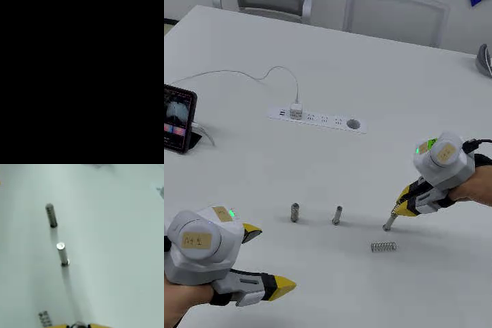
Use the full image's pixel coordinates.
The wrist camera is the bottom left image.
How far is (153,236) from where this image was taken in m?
0.274

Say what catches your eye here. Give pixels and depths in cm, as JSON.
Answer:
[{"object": "loose spring", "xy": [45, 317], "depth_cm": 19.0}]

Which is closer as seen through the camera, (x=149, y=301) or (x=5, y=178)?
(x=149, y=301)

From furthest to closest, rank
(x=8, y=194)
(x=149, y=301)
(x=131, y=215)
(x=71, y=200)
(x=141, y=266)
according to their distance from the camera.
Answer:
(x=8, y=194)
(x=71, y=200)
(x=131, y=215)
(x=141, y=266)
(x=149, y=301)

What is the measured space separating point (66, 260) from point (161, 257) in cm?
18.6

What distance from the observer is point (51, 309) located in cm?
19.9

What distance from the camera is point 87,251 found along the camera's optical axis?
25.3 centimetres

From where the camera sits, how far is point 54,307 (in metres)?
0.201

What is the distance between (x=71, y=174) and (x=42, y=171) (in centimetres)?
11.2

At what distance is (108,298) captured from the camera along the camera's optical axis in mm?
209

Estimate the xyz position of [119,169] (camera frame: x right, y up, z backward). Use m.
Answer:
(0.133, 0.272, -0.425)

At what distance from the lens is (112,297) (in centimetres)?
20.9

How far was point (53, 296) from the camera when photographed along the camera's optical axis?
8.28 inches

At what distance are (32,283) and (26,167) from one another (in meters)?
0.456

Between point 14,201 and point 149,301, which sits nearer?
point 149,301

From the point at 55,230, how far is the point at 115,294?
169mm

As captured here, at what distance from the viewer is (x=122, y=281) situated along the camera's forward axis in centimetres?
22.3

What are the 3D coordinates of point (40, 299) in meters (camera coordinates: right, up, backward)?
(-0.069, -0.087, -0.207)
